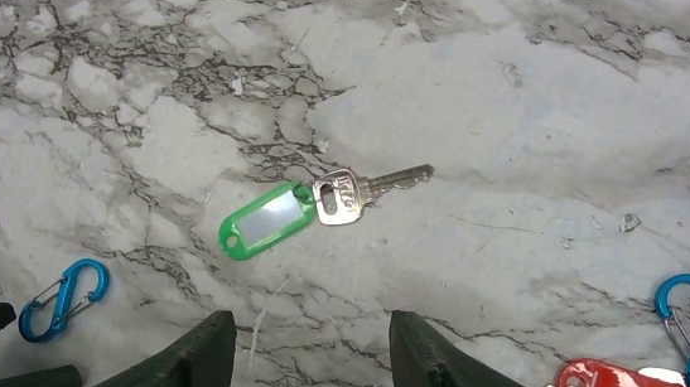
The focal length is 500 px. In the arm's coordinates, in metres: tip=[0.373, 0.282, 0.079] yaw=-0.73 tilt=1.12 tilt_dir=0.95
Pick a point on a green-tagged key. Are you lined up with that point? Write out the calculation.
Green-tagged key: pixel (338, 197)
Going straight down, the gripper lands at: (348, 336)
Gap right in the image ≈ -0.002 m
Gap up in the image ≈ 0.061 m
Image right, in the arm's axes = (cos(yaw), sin(yaw)) = (cos(-0.73), sin(-0.73)) = (0.745, -0.667)
Image up, in the arm's axes = (-sin(yaw), cos(yaw)) = (0.667, 0.745)
Move = gap right * image right + gap up * image up = -0.002 * (0.745, -0.667) + 0.061 * (0.667, 0.745) = (0.039, 0.047) m
Target = tip + move = (0.373, 0.282) + (0.039, 0.047) = (0.412, 0.329) m
Distance to move = sqrt(0.039^2 + 0.047^2) = 0.061 m
Lined up (within 0.02 m)? 0.061 >= 0.02, so no
